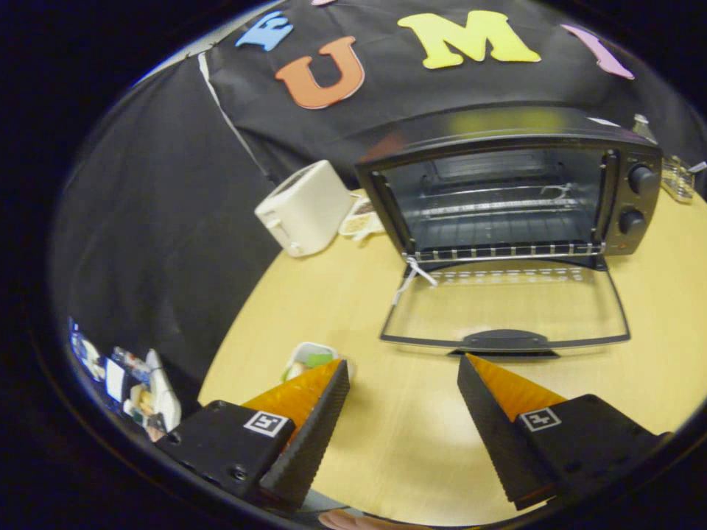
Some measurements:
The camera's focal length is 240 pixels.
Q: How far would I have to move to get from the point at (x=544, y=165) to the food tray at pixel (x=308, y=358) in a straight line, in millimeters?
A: 541 mm
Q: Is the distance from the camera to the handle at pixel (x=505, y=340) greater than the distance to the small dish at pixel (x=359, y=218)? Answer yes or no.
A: No
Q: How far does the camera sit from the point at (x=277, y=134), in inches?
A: 31.6 in
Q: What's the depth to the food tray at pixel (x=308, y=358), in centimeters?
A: 28.6 cm
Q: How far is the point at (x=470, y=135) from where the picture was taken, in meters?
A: 0.191 m
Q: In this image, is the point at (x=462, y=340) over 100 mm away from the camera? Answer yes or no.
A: Yes
